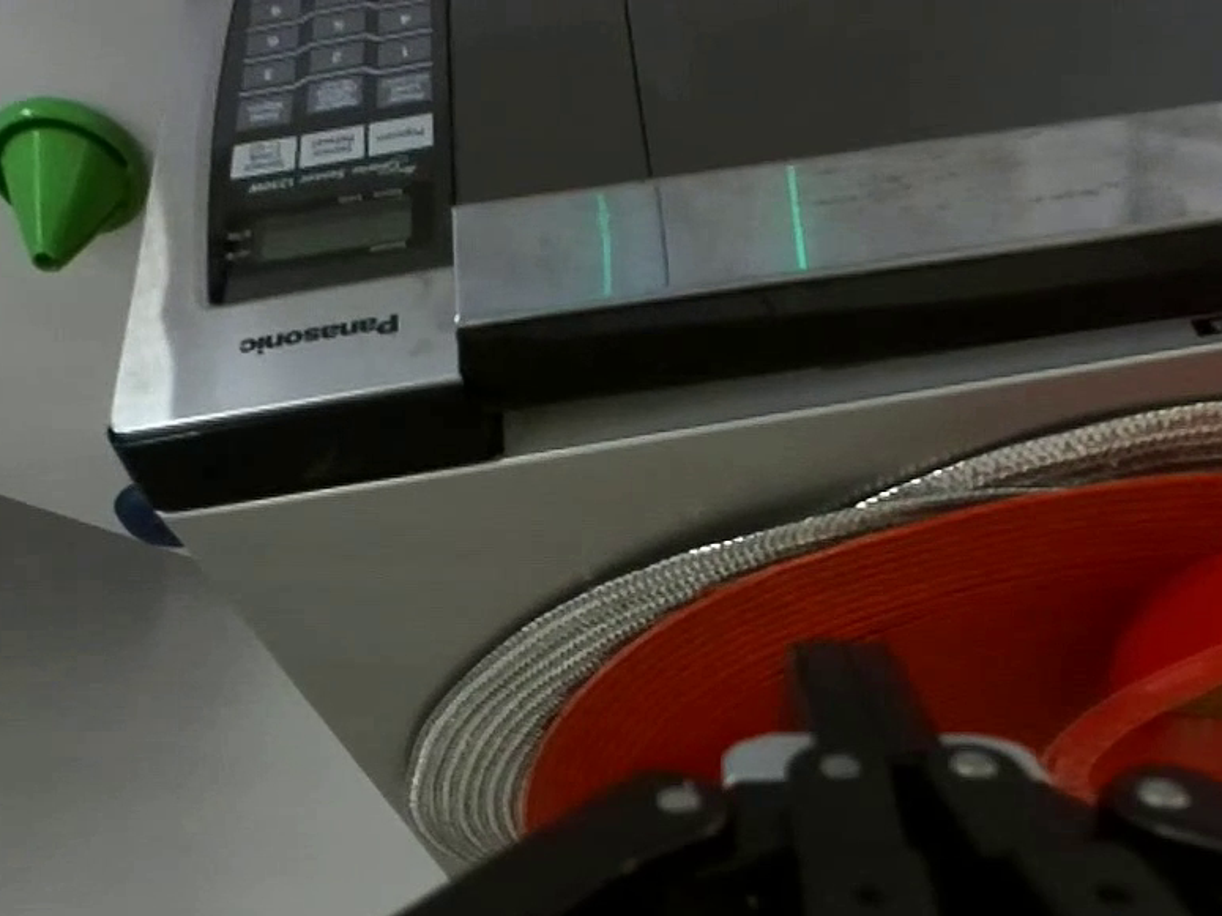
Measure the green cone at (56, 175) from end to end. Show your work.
True size: about 6.3 cm
Endpoints: (6, 201), (130, 138)
Size in pixels = sqrt((130 - 6)^2 + (201 - 138)^2) = 139 px
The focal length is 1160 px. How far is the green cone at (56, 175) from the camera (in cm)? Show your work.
Distance from the camera = focal length * true size / size in pixels = 1160 * 6.3 / 139 = 52.6 cm
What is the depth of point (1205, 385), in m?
0.30
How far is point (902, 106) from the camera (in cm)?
30.2
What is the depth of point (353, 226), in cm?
30.8
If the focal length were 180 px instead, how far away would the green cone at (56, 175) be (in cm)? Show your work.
Distance from the camera = focal length * true size / size in pixels = 180 * 6.3 / 139 = 8.2 cm
